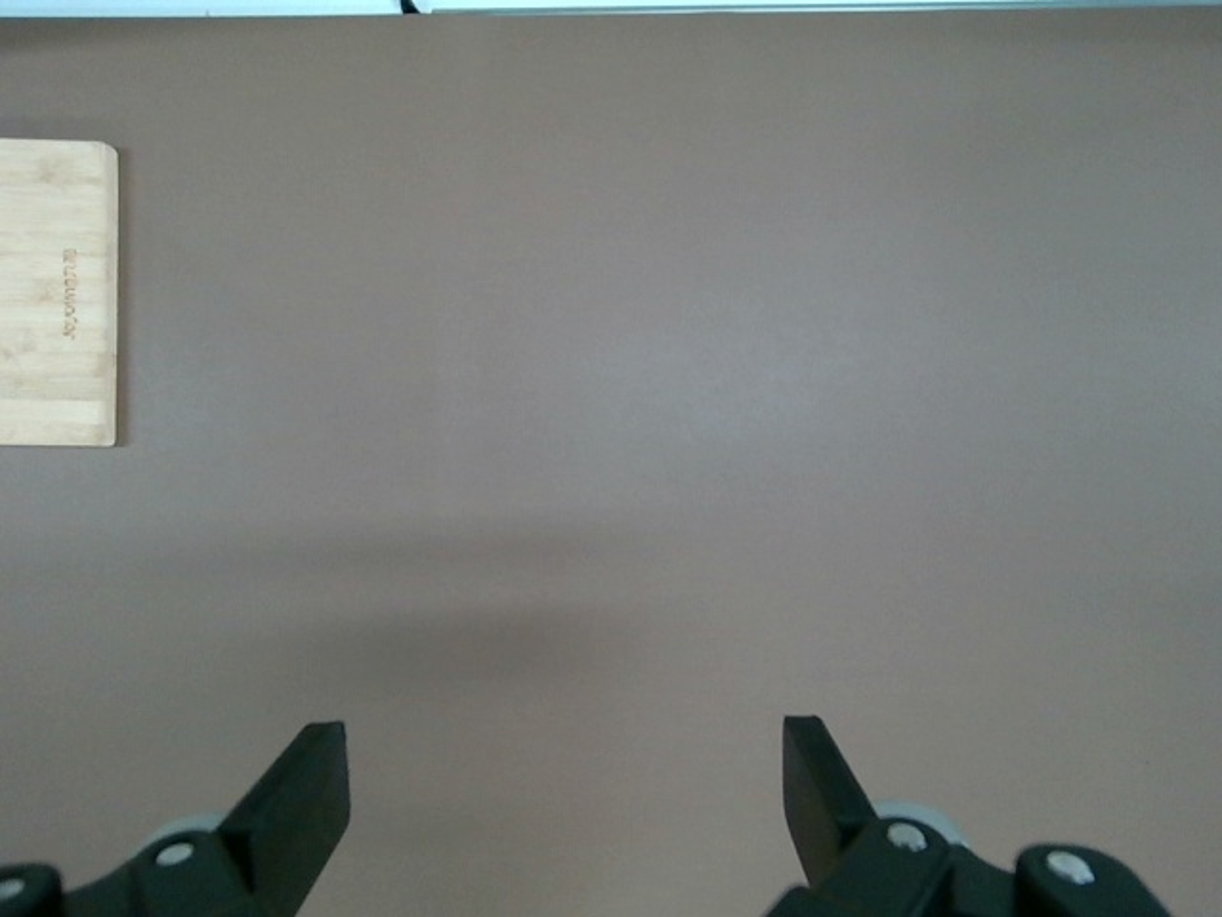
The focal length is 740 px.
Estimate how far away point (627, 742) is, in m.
0.602
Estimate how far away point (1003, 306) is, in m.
0.590
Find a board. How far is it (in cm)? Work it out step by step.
Pixel: (58, 182)
Opposite edges: (59, 142), (59, 444)
Size in the image = 444 - 142 = 302 px
Real size ≈ 23.8 cm
Distance from the camera = focal length × real size / size in the image = 740 × 23.8 / 302 = 58.3 cm
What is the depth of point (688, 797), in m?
0.603
